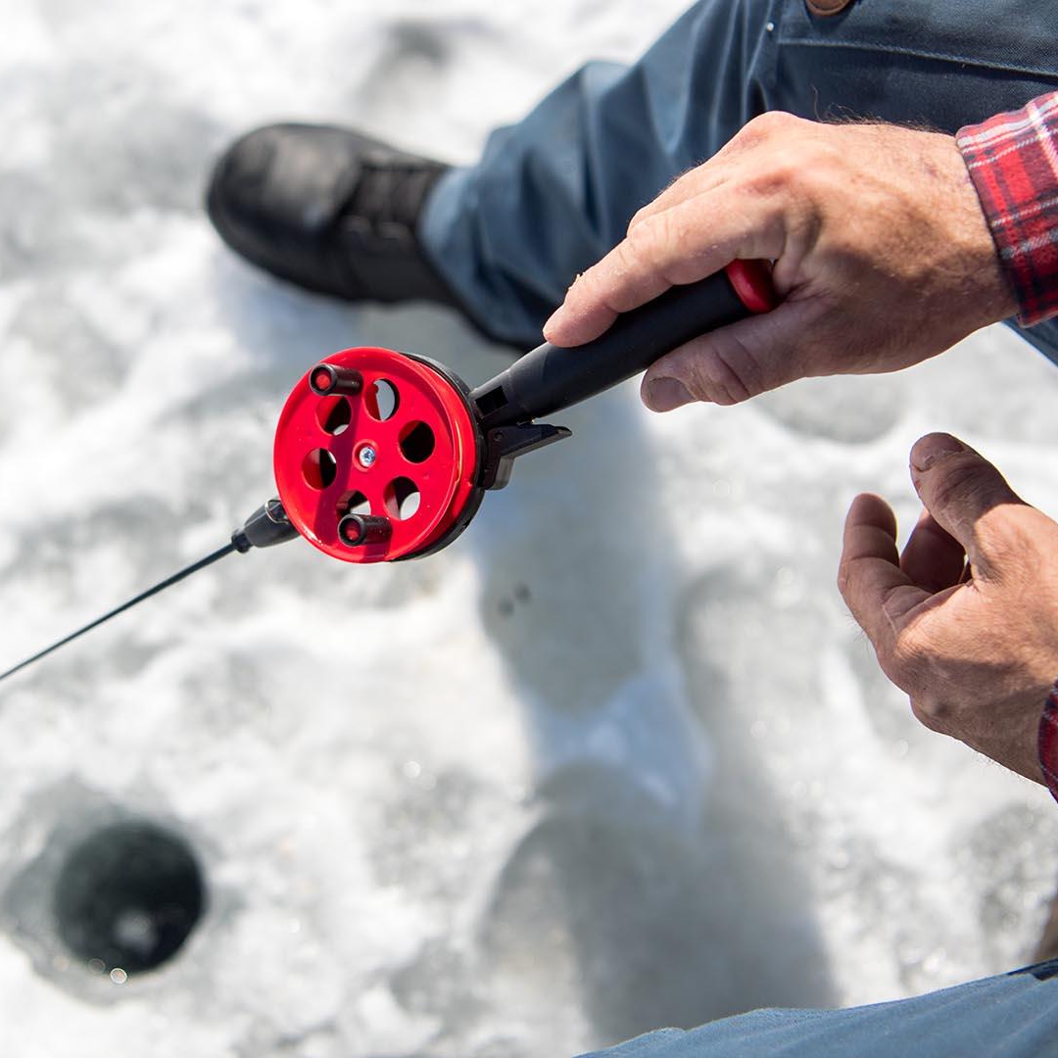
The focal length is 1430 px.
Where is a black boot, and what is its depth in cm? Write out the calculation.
Location: (330, 212)
Opposite edges: (214, 167), (496, 339)
Apparent size = sqrt((496 - 214)^2 + (339 - 167)^2) = 330 px
Real size: about 18.6 cm
Depth = focal length * real size / apparent size = 1430 * 18.6 / 330 = 80.6 cm
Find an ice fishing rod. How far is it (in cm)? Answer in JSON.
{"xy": [426, 435], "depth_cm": 51.3}
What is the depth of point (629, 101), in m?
0.64
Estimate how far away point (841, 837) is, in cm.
75.1
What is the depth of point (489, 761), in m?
0.75
